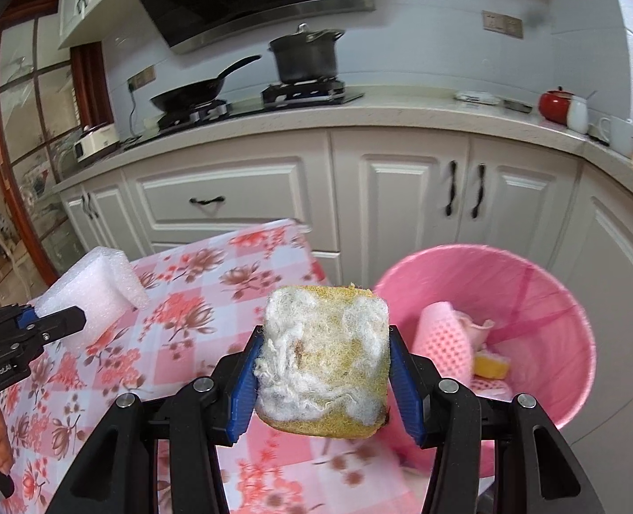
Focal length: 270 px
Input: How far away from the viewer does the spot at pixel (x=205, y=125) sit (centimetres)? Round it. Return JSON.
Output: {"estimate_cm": 58}
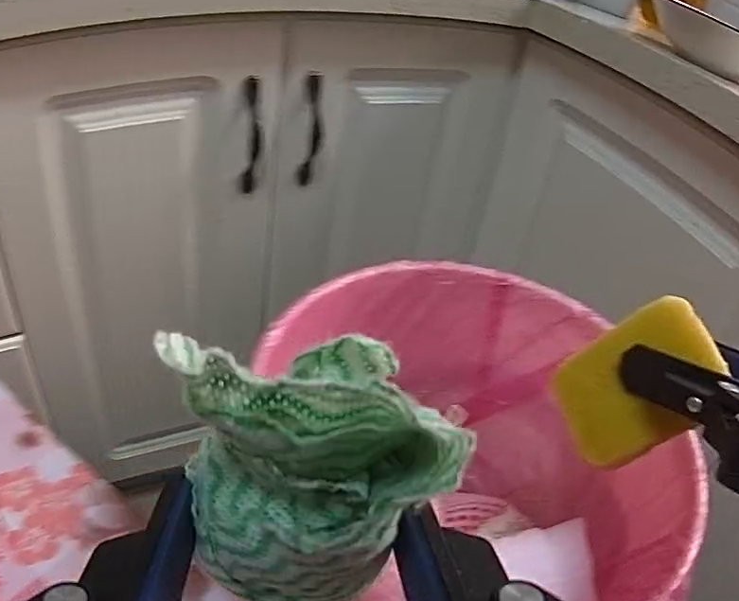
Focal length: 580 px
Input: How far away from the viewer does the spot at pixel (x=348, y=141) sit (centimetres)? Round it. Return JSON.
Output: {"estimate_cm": 62}
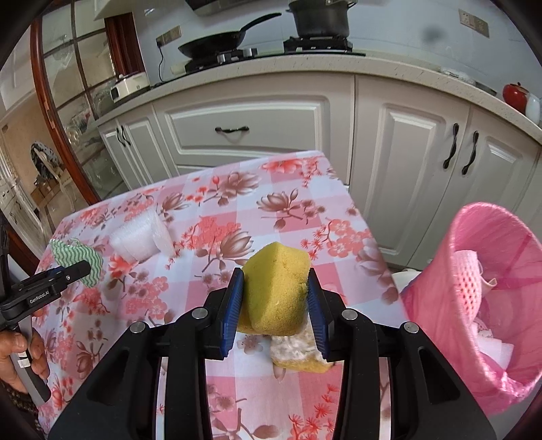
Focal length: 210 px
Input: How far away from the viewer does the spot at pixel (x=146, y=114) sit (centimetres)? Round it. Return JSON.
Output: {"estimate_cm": 69}
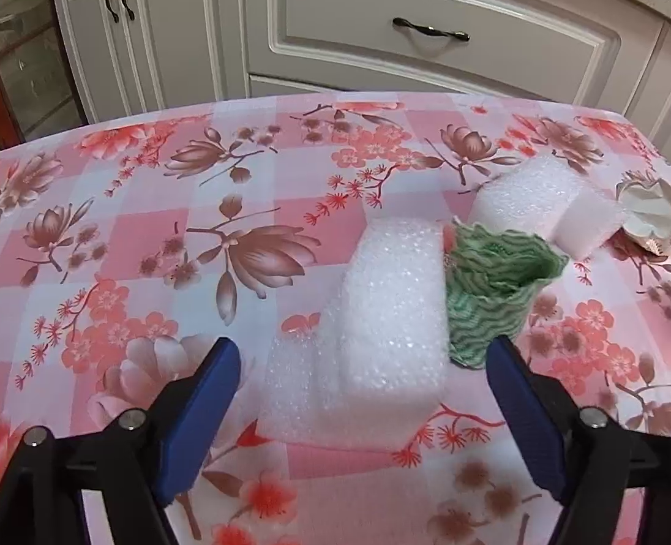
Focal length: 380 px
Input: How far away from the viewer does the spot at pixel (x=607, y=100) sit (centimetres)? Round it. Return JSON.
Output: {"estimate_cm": 46}
